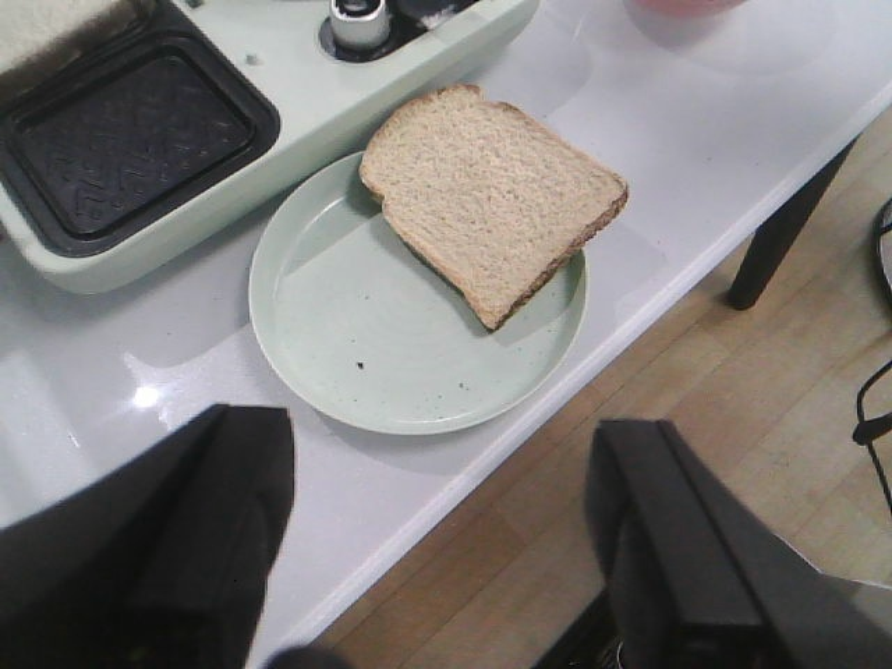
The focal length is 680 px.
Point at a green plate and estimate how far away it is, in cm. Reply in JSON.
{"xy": [360, 328], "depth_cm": 37.8}
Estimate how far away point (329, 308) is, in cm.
38.4
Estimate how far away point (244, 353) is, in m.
0.380
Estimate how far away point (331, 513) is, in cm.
33.8
